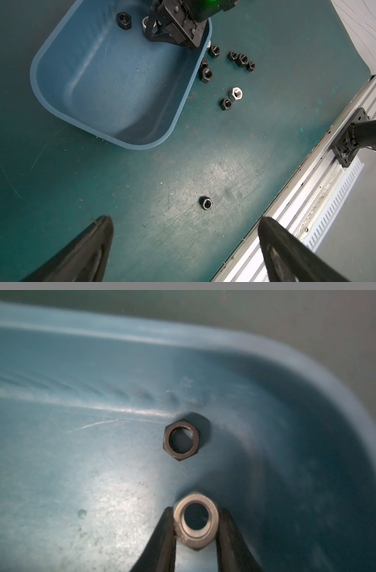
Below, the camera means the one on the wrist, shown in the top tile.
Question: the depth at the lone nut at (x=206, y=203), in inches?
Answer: Approximately 10.9 in.

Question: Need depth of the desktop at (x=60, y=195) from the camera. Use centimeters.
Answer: Around 20.5 cm.

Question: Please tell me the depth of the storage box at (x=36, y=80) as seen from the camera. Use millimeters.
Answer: The storage box at (x=36, y=80) sits about 158 mm away.

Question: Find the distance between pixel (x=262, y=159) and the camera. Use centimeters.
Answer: 33.1 cm, roughly.

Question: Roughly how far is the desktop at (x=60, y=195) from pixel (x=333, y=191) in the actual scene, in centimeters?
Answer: 55.7 cm or so.

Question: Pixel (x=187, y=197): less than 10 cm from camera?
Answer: no

